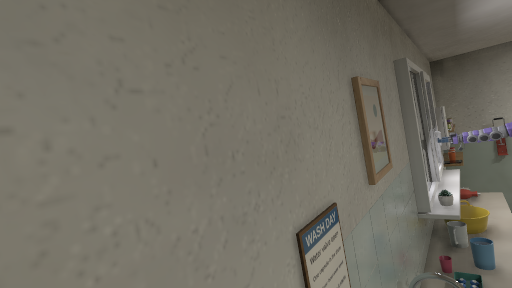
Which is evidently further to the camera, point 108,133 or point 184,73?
point 184,73

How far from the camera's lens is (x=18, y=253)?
0.744ft

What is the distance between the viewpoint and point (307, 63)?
2.356 ft

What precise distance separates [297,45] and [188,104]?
40.6cm

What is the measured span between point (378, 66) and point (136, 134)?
1360mm

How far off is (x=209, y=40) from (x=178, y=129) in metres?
0.165

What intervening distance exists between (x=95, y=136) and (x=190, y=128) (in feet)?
0.414

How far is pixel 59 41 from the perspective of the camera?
270mm

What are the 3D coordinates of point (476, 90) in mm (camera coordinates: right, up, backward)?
(3167, 768, -3905)

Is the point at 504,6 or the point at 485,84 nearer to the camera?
the point at 504,6

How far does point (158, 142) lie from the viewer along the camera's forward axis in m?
0.342

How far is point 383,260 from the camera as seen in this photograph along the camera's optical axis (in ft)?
3.395

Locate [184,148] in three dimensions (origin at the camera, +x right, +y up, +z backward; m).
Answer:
(-0.098, -0.006, -0.373)

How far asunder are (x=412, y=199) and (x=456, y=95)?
3305 millimetres

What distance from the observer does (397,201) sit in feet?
4.397

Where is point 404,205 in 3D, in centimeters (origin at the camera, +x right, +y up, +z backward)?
(79.7, -33.0, -145.8)

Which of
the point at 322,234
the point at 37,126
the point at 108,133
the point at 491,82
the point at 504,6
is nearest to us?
the point at 37,126

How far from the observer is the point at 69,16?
280 millimetres

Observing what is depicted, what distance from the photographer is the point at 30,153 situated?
0.791ft

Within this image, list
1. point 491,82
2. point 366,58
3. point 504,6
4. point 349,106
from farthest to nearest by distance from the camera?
point 491,82 → point 504,6 → point 366,58 → point 349,106

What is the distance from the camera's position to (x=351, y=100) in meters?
0.971

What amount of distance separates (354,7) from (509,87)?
395.6 cm

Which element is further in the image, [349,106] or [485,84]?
[485,84]
